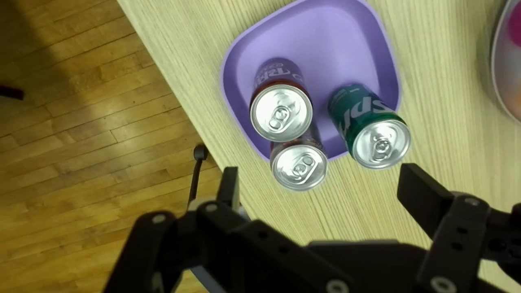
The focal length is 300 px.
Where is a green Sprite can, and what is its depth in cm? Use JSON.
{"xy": [373, 130], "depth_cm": 26.6}
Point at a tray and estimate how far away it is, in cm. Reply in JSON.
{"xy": [324, 33], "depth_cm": 33.0}
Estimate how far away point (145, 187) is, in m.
1.37
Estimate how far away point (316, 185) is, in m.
0.29
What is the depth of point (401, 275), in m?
0.09
